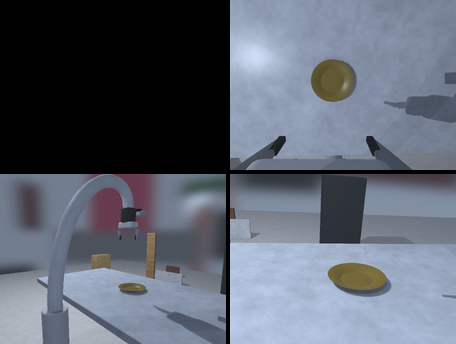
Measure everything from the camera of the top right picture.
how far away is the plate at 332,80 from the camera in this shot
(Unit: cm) Around 38.2 centimetres.
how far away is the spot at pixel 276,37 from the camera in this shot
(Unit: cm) Around 34.5 centimetres.
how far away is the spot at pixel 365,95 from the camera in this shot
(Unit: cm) Around 40.7 centimetres.
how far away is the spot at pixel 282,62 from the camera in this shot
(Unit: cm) Around 36.0 centimetres.
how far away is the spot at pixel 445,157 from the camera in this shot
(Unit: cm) Around 135.2 centimetres.
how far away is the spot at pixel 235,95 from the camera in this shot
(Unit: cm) Around 36.5 centimetres.
